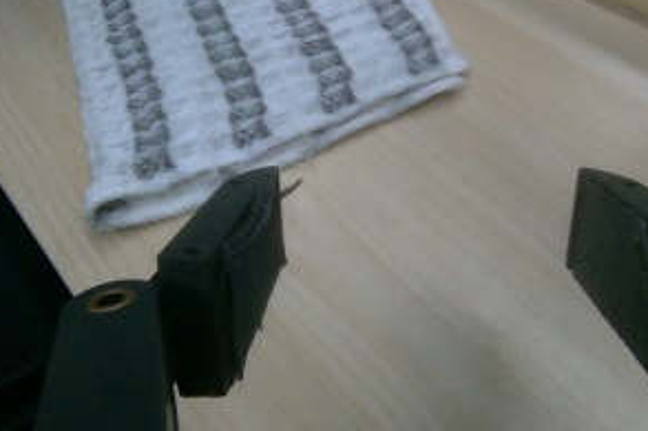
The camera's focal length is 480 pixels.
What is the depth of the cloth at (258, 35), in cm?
19.2
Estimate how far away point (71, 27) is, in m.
0.200
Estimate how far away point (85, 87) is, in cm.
17.9
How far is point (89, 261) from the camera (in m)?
0.149
